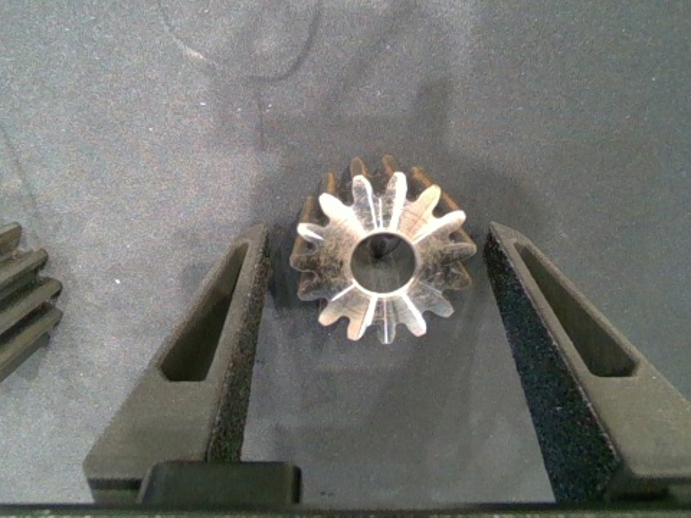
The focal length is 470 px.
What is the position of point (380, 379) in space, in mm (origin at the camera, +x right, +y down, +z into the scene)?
(11, 38, 147)

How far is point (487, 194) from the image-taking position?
126 mm

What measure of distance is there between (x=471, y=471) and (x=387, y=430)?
1.34 inches

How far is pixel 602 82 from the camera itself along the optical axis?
0.116m

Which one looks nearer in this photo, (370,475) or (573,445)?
(573,445)

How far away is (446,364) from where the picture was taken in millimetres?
145

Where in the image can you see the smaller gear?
(377,262)

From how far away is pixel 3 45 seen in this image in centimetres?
11.2

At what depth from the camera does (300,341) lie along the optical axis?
0.467 feet

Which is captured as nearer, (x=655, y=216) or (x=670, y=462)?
(x=670, y=462)

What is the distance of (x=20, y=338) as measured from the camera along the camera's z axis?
122 millimetres

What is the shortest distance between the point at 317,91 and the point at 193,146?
35mm

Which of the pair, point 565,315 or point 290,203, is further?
point 290,203

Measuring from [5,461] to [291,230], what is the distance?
0.134 meters

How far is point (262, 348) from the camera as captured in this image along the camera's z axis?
5.64 inches

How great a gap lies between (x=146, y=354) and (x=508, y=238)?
11.1cm

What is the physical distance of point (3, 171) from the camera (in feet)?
0.404

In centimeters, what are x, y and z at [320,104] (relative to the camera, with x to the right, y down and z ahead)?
(-0.6, -3.9, 11.7)
